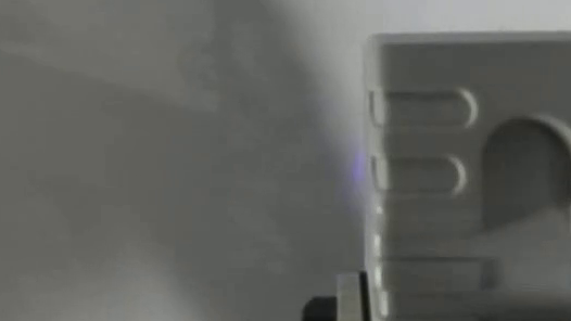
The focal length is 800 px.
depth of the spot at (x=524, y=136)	0.133 m
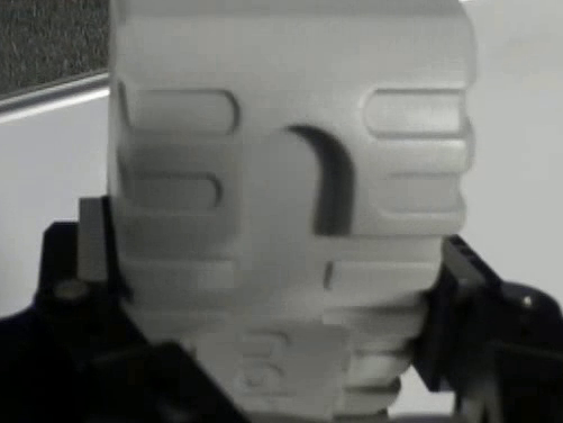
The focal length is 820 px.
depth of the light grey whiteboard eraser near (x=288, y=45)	0.125 m
